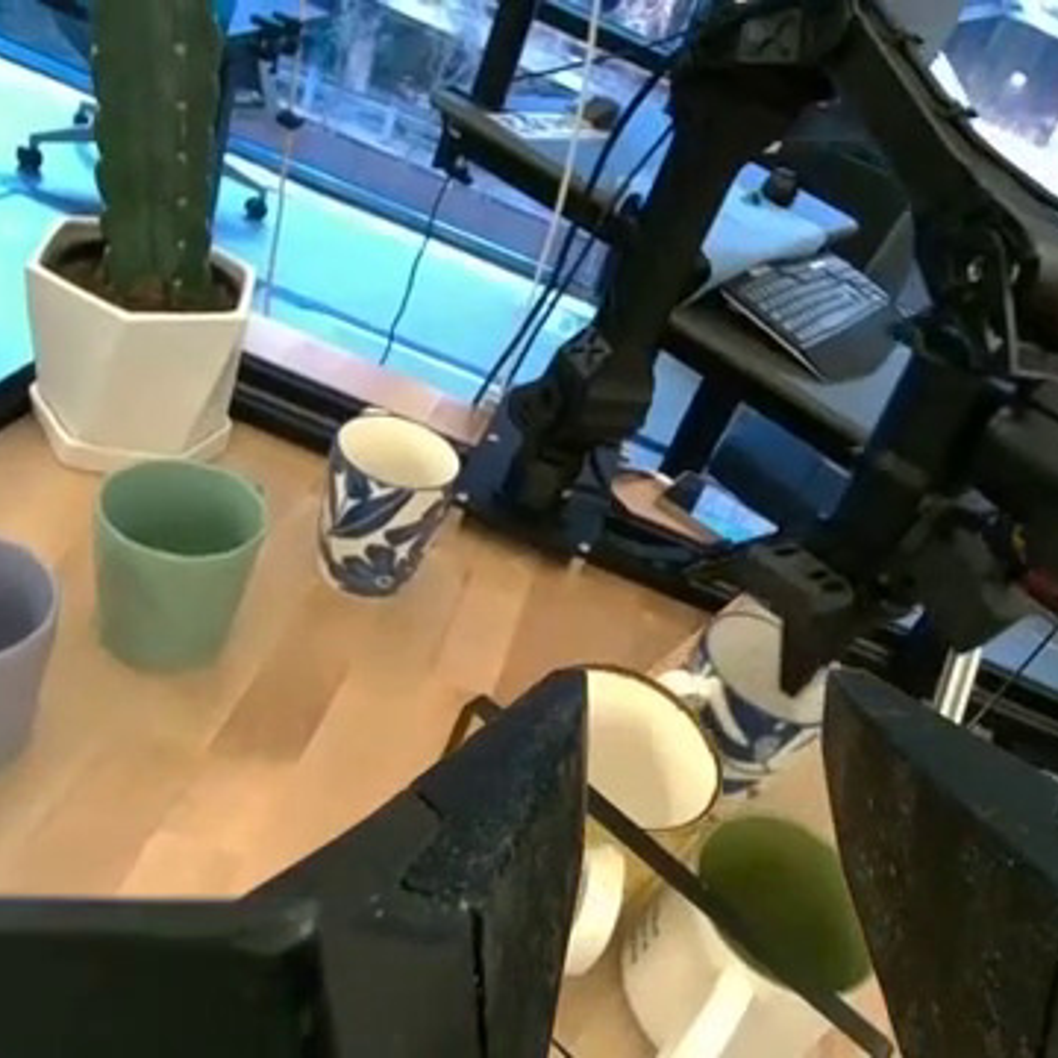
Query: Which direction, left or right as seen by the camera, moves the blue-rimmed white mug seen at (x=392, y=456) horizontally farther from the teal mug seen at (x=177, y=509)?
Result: Right
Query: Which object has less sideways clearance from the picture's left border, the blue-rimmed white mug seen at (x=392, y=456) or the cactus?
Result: The cactus
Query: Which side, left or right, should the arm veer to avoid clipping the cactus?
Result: Right
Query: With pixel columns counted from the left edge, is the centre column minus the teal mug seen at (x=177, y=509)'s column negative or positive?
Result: Positive
